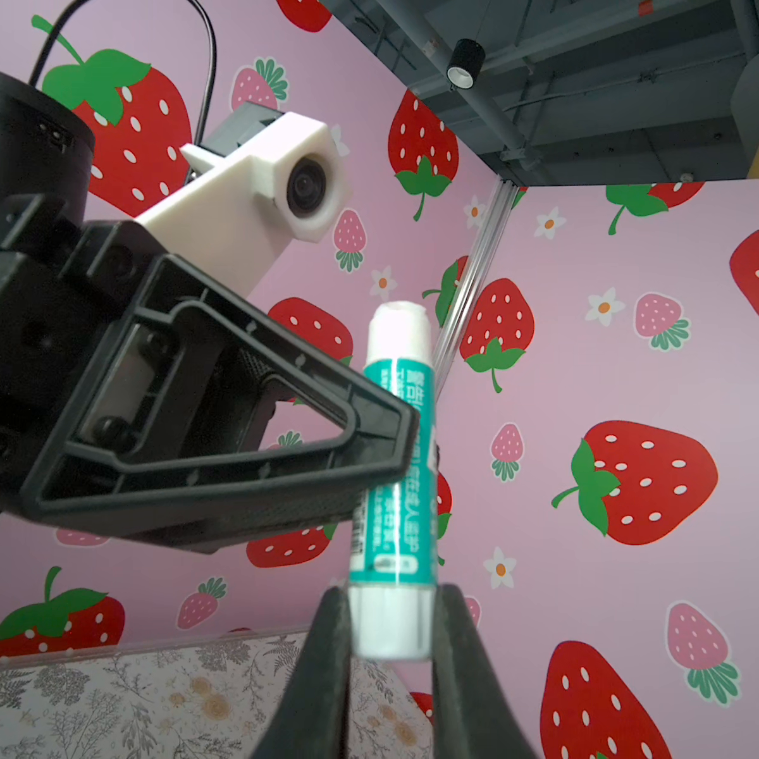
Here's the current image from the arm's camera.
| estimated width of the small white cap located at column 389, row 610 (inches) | 0.6 |
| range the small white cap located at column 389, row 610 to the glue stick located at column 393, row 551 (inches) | 0.4 |
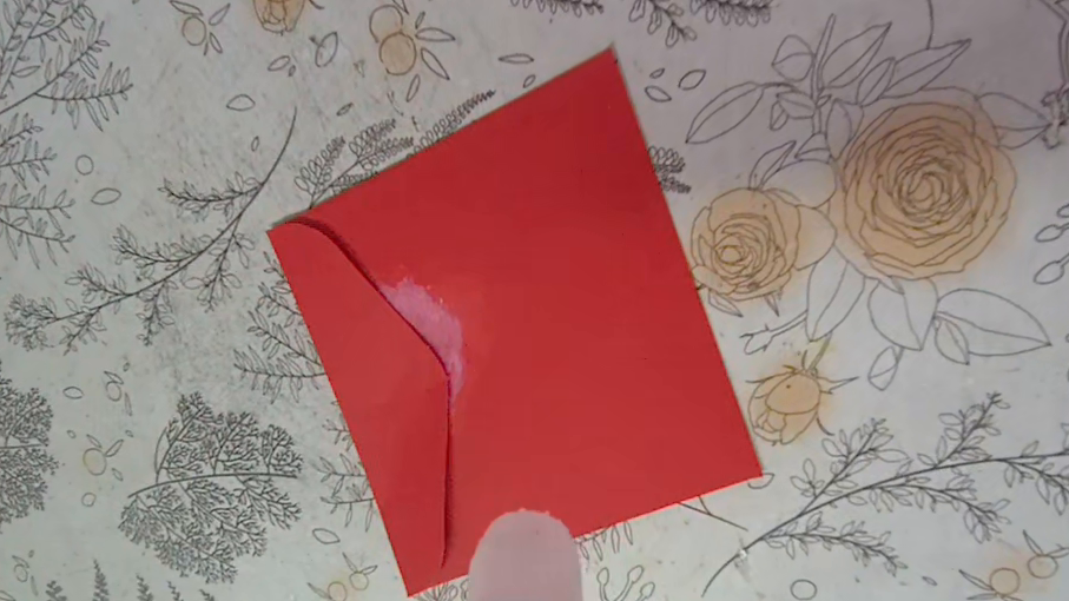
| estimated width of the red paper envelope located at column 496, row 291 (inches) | 4.0 |
